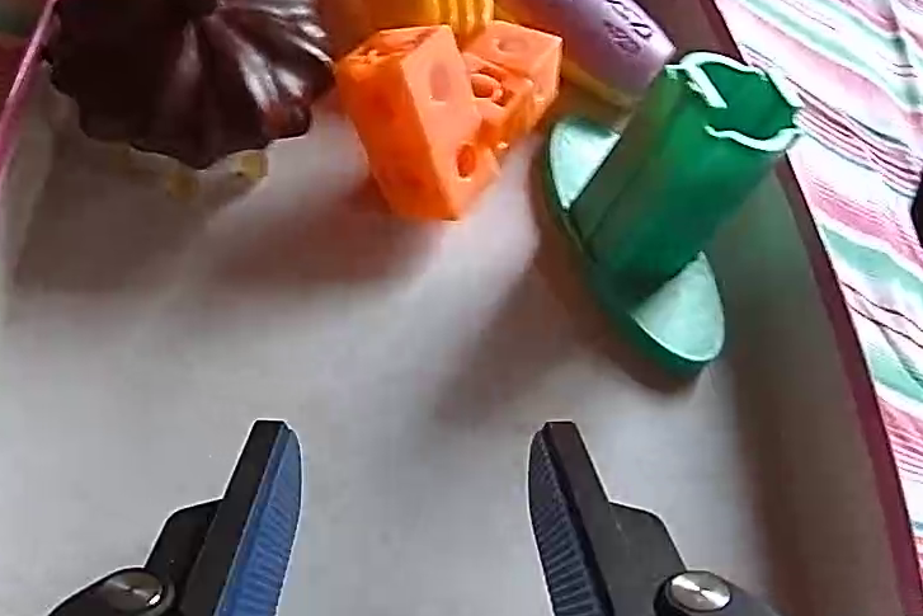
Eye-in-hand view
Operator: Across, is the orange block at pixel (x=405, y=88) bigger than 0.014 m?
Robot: Yes.
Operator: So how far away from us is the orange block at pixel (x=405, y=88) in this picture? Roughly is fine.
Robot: It's about 16 cm away.
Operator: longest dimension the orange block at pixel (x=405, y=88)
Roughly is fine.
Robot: Around 4 cm, longest side.
